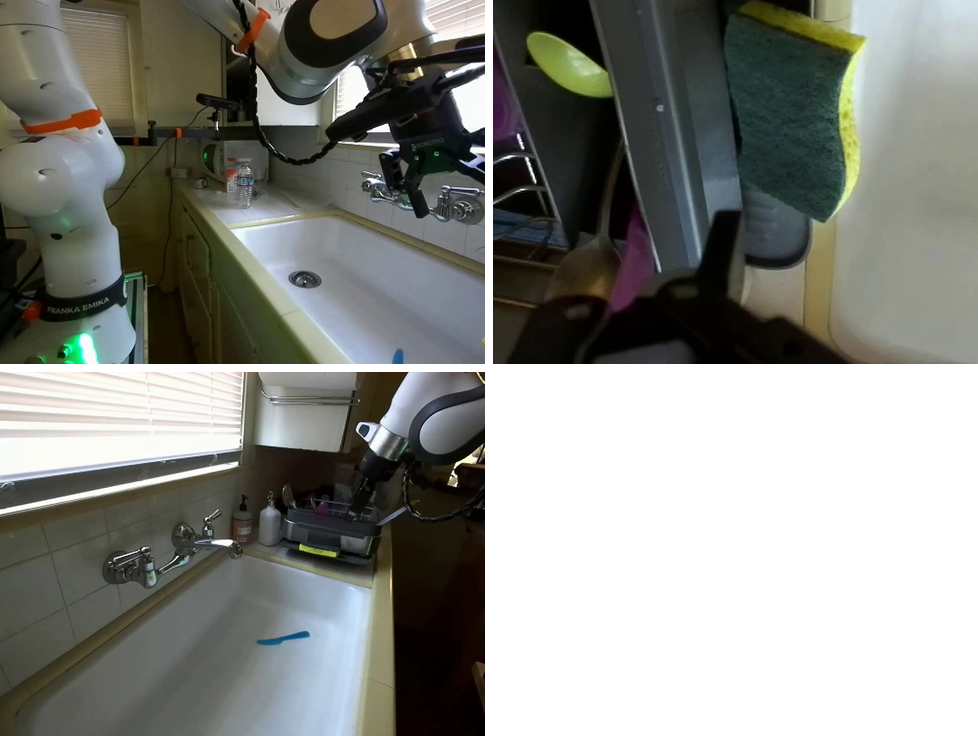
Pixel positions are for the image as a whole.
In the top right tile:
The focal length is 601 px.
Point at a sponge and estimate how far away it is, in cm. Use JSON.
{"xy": [792, 110], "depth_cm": 31.9}
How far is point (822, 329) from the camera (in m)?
0.56
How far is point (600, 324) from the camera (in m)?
0.10
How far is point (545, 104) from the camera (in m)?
0.27
